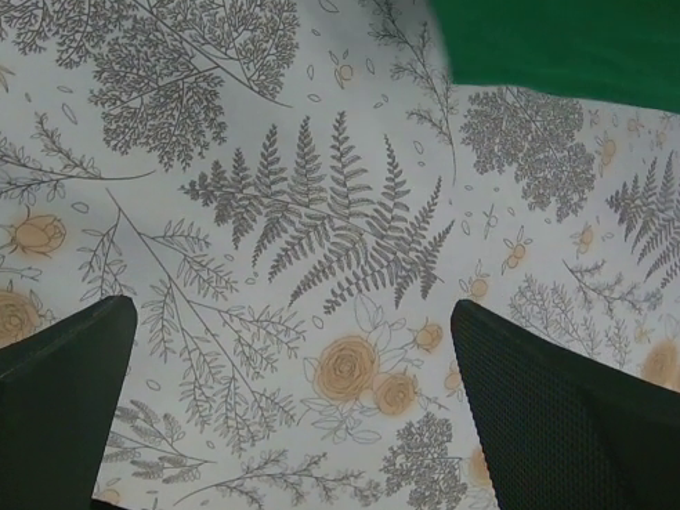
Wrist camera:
Input: Which is closer to where the photo was taken from, point (425,324) or point (10,361)?
Output: Point (10,361).
Input: What depth would a depth sensor at the camera report for point (217,249)?
Output: 10 inches.
Input: From where this photo was taken, how far away is point (541,395)?
Output: 4 inches.
Input: What depth would a depth sensor at the camera report for point (658,224)?
Output: 16 inches.
